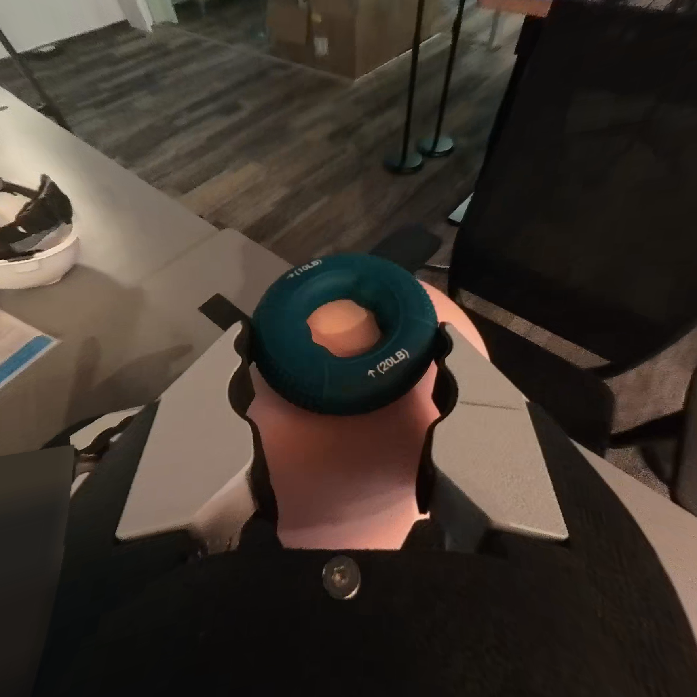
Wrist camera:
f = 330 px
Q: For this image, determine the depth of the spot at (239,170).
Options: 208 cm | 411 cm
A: 208 cm
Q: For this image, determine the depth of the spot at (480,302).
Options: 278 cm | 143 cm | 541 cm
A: 143 cm
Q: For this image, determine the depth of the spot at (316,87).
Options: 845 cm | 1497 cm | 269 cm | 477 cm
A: 269 cm
